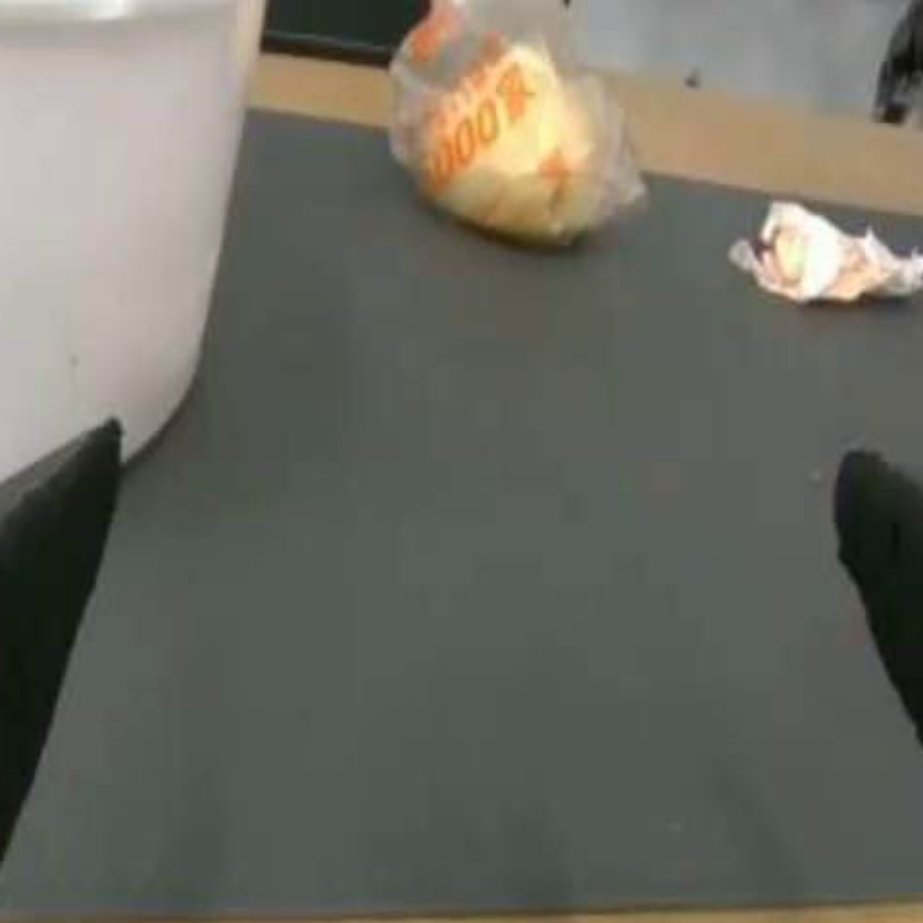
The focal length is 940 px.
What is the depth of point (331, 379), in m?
0.280
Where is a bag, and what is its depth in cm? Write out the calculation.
Location: (510, 133)
Edge pixels: (393, 99), (566, 10)
Apparent span = sqrt((566 - 393)^2 + (99 - 10)^2) = 195 px
Actual span ≈ 7.8 cm
Depth = focal length * actual span / apparent span = 940 * 7.8 / 195 = 37.6 cm
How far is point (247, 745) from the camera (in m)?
0.174
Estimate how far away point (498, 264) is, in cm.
37.0
